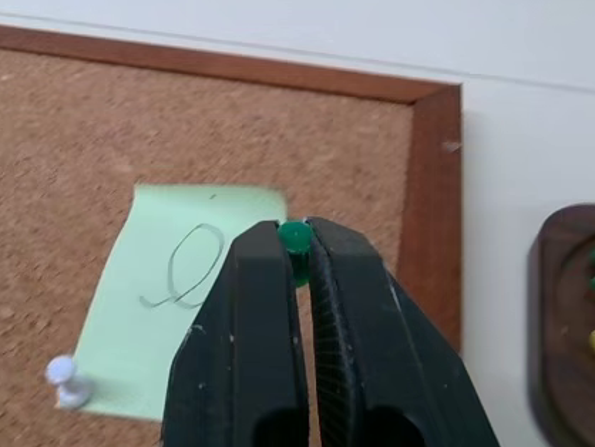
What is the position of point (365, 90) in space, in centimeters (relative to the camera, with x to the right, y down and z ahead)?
(2.7, -5.3, 22.4)

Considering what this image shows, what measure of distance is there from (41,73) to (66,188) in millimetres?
77

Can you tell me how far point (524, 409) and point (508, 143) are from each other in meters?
0.11

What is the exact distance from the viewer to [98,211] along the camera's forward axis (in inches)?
6.81

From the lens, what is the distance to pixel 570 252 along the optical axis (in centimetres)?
17.4

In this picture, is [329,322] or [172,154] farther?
[172,154]

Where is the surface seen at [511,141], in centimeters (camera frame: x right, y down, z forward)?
(8.4, -3.2, 22.8)

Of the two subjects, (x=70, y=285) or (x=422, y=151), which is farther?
(x=422, y=151)

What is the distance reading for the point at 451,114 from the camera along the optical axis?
0.21 metres

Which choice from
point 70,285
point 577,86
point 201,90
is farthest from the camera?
point 577,86

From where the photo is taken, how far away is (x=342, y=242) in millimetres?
88

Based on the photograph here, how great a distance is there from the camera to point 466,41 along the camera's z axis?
11.09 inches

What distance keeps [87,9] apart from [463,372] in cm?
28.5

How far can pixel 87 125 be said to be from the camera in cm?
20.3

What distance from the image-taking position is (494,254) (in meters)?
0.19

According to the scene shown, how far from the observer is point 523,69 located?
0.27 metres

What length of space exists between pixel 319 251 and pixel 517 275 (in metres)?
0.12

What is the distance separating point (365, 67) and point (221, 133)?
0.09 meters

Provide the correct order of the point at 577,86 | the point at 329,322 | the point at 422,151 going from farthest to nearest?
the point at 577,86, the point at 422,151, the point at 329,322

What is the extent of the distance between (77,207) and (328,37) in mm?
159

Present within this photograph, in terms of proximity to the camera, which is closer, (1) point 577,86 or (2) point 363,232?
(2) point 363,232

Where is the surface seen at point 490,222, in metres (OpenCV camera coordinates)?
(0.064, -0.001, 0.197)

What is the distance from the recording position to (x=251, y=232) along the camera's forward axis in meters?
0.09
